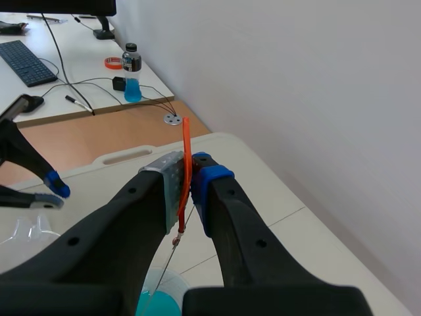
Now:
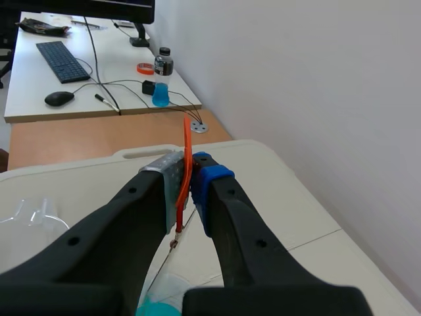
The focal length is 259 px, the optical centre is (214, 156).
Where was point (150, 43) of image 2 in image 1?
[115, 35]
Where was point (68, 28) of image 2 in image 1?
[25, 25]
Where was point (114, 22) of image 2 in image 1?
[75, 17]
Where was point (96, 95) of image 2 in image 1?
[66, 96]
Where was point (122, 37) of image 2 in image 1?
[84, 30]
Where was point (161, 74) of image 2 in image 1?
[130, 70]
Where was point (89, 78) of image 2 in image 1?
[56, 78]
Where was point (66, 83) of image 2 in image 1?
[33, 87]
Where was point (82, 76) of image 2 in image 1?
[49, 78]
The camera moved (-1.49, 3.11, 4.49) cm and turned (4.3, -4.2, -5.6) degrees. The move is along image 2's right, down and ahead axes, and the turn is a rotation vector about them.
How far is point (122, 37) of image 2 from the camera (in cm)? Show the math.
Match in image 1: (84, 30)
Lens distortion: small
Without the rotation = (84, 30) rotated by (-4.3, 4.2, 5.6) degrees = (122, 46)
Disparity in y = 46 - 37 = 9 px, too small to triangulate
Depth by eye ~ 148.8 cm
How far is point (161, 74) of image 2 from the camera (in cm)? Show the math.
Match in image 1: (130, 70)
Lens distortion: small
Without the rotation = (130, 70) rotated by (-4.3, 4.2, 5.6) degrees = (160, 86)
Disparity in y = 86 - 74 = 12 px
Pixels from centre = 86 - 156 = -70 px
Depth = (focal length * move down - pixels from centre * move ahead) / disparity = (259 * 3.11 - (-70) * 4.49) / 12 = (805.49 - (-314.3)) / 12 = 1119.79 / 12 = 93.3 cm
